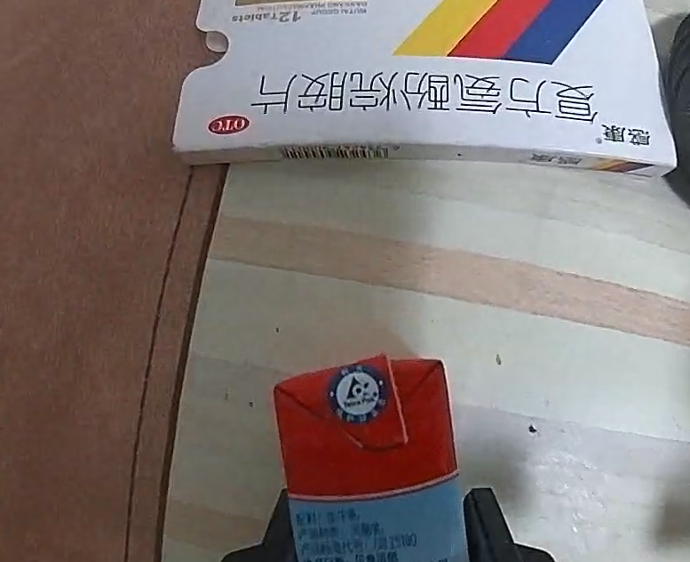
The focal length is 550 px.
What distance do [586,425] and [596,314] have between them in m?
0.034

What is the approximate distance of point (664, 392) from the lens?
14.5cm

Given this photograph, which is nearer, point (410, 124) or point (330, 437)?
point (330, 437)

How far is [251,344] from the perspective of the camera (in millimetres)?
163

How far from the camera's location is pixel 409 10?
17.0 cm

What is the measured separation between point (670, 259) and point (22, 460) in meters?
0.242

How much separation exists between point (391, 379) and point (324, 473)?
0.020 meters

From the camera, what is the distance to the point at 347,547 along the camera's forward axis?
0.089 m

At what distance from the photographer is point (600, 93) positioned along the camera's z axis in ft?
0.518

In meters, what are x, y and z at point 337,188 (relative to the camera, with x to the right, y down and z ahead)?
(-0.003, -0.029, 0.169)

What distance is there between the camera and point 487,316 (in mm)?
156

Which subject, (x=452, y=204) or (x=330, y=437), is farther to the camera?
(x=452, y=204)

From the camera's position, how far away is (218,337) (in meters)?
0.165

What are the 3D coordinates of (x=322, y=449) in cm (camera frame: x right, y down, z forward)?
(-0.4, 2.9, 9.2)

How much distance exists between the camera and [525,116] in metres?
0.158

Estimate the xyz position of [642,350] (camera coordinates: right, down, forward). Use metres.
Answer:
(0.091, 0.019, 0.148)

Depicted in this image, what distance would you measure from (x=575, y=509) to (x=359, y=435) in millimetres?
92

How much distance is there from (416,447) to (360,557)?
0.023 meters

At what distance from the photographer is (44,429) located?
0.578ft

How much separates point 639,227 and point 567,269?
0.030 metres
